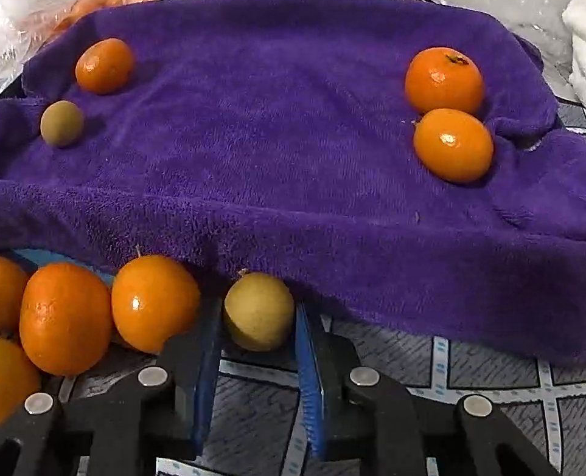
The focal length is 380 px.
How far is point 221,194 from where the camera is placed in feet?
0.521

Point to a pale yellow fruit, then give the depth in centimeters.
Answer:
(258, 311), 10.9 centimeters

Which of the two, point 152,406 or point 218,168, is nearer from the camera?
point 152,406

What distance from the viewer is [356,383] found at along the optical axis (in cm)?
7.9

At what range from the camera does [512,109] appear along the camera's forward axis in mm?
166

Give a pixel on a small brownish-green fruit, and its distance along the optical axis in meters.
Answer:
(62,124), 0.173 meters

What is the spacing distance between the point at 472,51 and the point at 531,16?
0.476ft

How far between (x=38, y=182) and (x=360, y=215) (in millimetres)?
167

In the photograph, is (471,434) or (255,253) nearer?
(471,434)

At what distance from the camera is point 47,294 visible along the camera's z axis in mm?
101

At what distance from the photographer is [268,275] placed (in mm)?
117

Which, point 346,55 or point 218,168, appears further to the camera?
point 346,55

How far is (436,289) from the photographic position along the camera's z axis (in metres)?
0.112

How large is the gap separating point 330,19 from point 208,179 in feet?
0.514

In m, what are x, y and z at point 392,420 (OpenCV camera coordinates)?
(0.020, 0.037, 0.067)

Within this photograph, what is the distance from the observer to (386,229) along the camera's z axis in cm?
10.7

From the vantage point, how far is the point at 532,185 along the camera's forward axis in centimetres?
13.3

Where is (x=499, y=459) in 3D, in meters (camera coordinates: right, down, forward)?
(0.043, 0.045, 0.058)

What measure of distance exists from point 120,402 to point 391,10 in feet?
0.875
